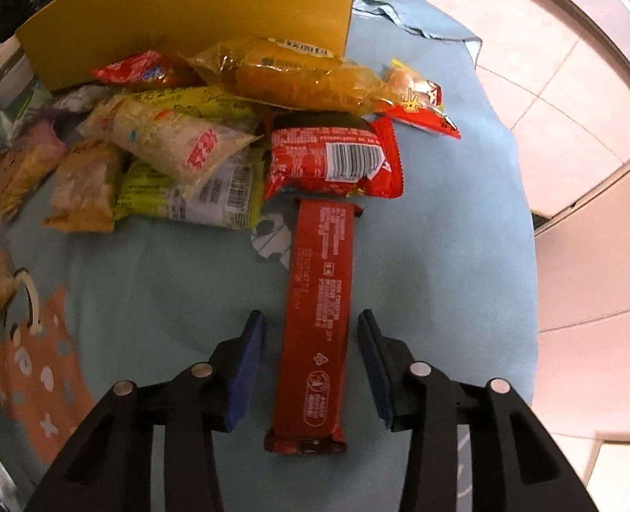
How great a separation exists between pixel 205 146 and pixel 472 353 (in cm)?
17.0

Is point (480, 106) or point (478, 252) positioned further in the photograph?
point (480, 106)

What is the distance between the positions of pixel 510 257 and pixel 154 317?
20.7cm

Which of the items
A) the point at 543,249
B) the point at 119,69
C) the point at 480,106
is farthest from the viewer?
the point at 543,249

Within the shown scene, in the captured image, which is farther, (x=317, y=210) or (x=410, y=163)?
(x=410, y=163)

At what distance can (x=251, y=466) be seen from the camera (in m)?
0.10

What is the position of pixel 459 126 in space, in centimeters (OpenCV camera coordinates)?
(11.2, -9.8, 17.4)

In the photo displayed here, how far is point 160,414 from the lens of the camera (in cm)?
6.2

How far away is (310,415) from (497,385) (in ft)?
0.24

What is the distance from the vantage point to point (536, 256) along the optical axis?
2.767 feet

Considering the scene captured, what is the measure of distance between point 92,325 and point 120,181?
85 millimetres

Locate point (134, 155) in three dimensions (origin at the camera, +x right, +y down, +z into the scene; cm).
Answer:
(-9.9, -5.5, 12.1)

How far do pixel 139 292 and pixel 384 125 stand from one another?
0.16 metres

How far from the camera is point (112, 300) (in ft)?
0.40

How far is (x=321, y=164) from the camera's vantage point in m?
0.12

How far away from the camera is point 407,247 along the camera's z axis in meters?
0.14

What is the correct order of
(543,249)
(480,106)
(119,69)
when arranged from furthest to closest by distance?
(543,249) → (480,106) → (119,69)

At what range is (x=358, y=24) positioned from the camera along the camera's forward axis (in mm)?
226

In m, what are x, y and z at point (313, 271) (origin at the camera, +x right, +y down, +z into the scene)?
(-0.001, 0.007, 0.121)

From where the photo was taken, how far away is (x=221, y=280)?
13.2cm

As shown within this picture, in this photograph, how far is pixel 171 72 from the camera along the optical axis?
0.441ft

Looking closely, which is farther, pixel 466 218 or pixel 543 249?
pixel 543 249

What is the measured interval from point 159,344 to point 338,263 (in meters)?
0.10
